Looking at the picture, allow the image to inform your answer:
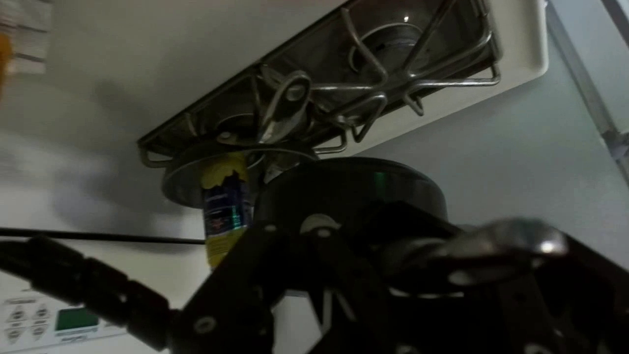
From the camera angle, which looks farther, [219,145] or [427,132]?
[427,132]

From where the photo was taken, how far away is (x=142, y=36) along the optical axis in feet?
1.02

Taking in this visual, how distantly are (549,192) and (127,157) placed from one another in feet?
1.89

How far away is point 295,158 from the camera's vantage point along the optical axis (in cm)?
44.4

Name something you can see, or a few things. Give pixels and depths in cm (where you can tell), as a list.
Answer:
- yellow can (223,209): 40.6 cm
- pot (344,190)
- handle (497,250)

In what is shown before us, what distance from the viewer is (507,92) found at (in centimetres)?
52.1

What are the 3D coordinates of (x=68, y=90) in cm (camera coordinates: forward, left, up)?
(35.6, 24.5, 8.6)

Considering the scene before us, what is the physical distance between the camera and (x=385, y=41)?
37.6 centimetres

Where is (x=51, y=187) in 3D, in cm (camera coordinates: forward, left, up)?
(45.6, 33.5, -1.2)

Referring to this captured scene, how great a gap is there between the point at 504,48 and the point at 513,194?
207 millimetres

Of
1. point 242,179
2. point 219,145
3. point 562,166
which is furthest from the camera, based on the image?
point 562,166

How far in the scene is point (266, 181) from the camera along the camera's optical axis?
49.0 cm

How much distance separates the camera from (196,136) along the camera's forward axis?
0.42m

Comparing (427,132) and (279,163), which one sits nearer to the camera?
(279,163)

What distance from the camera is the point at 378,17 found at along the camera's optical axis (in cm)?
35.1

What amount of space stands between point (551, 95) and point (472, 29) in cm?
20.0

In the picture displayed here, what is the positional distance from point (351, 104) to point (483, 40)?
0.15 m

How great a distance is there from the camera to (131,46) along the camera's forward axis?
1.043 ft
